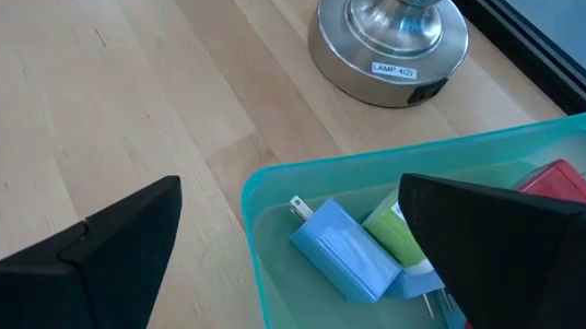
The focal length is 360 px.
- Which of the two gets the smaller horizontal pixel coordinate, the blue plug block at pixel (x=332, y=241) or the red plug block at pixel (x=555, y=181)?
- The blue plug block.
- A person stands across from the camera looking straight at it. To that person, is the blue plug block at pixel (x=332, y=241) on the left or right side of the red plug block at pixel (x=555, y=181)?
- Right.
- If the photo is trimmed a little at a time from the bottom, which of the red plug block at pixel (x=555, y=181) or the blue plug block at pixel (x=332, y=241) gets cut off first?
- The blue plug block.
